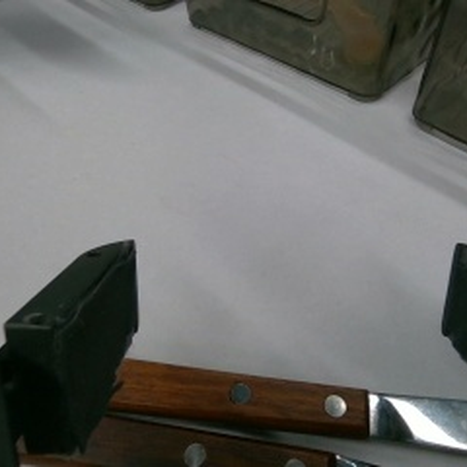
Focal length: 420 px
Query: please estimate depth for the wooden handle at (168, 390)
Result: 4.8 inches.
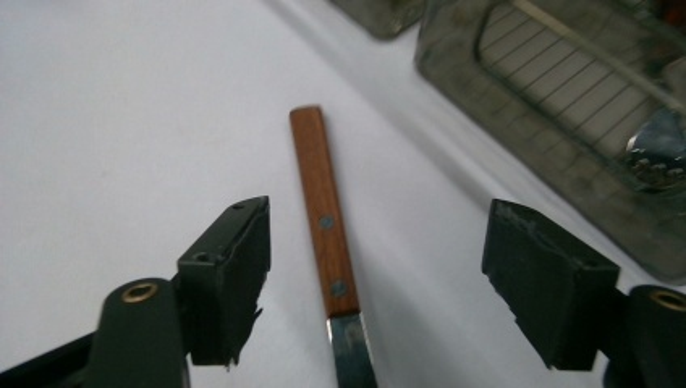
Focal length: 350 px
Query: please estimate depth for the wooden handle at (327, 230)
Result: 5.8 inches.
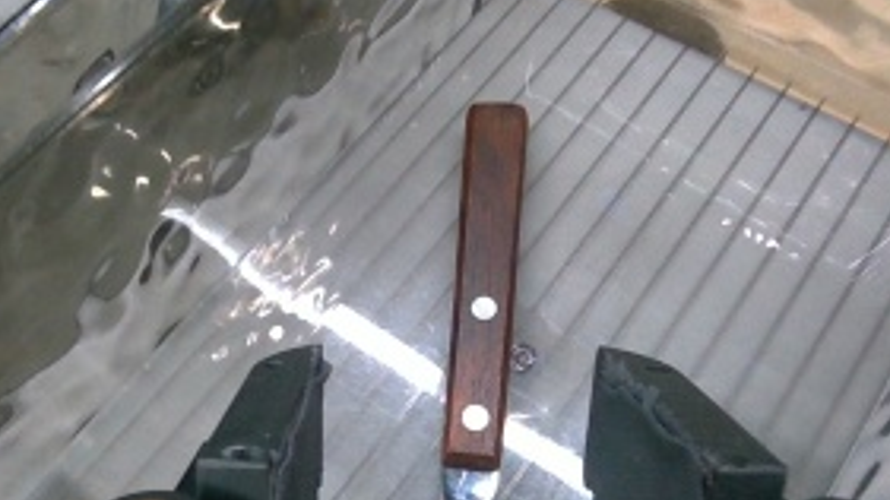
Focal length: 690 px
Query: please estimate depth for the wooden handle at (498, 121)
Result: 7.1 inches.
